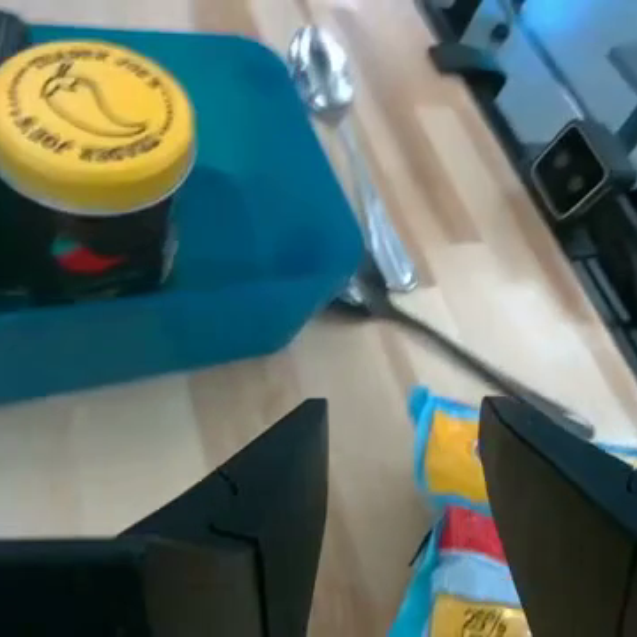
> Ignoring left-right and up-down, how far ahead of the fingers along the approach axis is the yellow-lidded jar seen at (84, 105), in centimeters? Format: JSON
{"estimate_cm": 5.0}
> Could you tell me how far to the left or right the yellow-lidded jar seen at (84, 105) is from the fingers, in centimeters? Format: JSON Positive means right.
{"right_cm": -7.7}
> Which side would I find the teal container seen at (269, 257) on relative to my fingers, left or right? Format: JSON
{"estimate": "left"}
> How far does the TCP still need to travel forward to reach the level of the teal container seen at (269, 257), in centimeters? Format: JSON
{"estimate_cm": 16.8}
